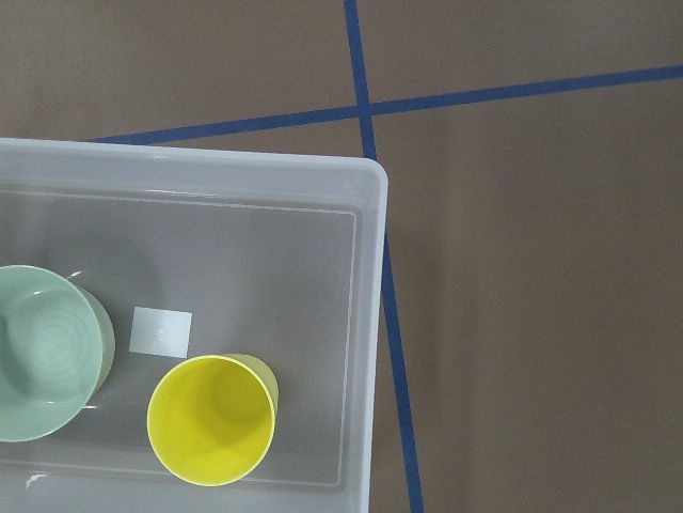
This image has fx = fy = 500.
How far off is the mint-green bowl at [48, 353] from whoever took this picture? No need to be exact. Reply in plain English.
In camera coordinates, the mint-green bowl at [48, 353] has a depth of 38 cm.

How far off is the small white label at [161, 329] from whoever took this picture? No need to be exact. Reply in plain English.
In camera coordinates, the small white label at [161, 329] has a depth of 39 cm.

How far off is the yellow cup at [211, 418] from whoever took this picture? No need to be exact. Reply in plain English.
In camera coordinates, the yellow cup at [211, 418] has a depth of 37 cm.

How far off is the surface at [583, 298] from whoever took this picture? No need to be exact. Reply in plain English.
In camera coordinates, the surface at [583, 298] has a depth of 38 cm.

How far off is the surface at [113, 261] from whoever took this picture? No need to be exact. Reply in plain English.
In camera coordinates, the surface at [113, 261] has a depth of 39 cm.

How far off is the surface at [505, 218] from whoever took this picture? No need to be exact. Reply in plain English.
In camera coordinates, the surface at [505, 218] has a depth of 39 cm.

